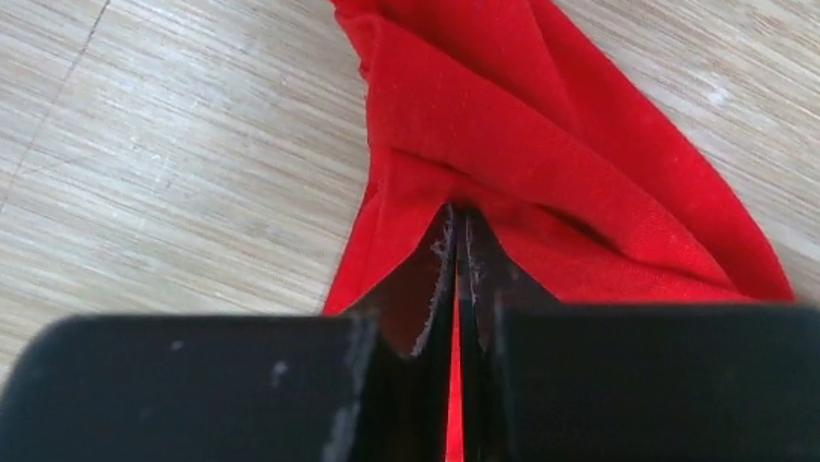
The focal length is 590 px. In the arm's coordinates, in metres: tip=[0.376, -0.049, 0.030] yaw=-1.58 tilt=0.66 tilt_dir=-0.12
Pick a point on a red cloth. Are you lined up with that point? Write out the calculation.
Red cloth: at (496, 110)
Going straight down, the gripper lands at: (457, 211)
Gap right in the image ≈ 0.010 m
Gap up in the image ≈ 0.027 m
Image right, in the arm's axes = (cos(yaw), sin(yaw)) = (cos(-1.58), sin(-1.58)) = (-0.009, -1.000)
Image up, in the arm's axes = (-sin(yaw), cos(yaw)) = (1.000, -0.009)
Move = gap right * image right + gap up * image up = 0.010 * (-0.009, -1.000) + 0.027 * (1.000, -0.009) = (0.027, -0.010) m
Target = tip + move = (0.376, -0.049) + (0.027, -0.010) = (0.403, -0.059) m
Distance to move = sqrt(0.027^2 + (-0.010)^2) = 0.029 m
Lined up (within 0.02 m)? 0.029 >= 0.02, so no
